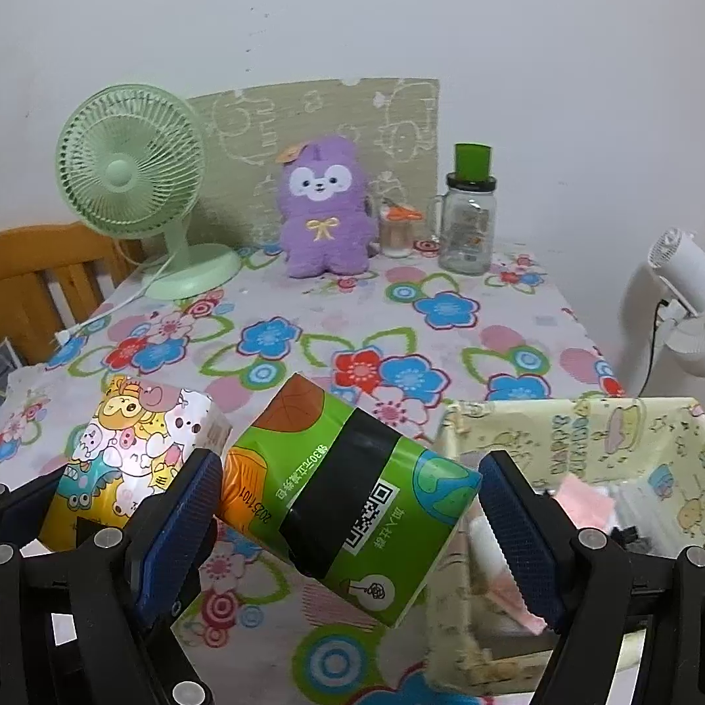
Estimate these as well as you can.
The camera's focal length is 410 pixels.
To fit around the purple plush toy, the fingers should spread 0.13 meters.
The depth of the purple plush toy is 0.56 meters.
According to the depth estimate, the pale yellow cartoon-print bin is 0.23 meters from the camera.
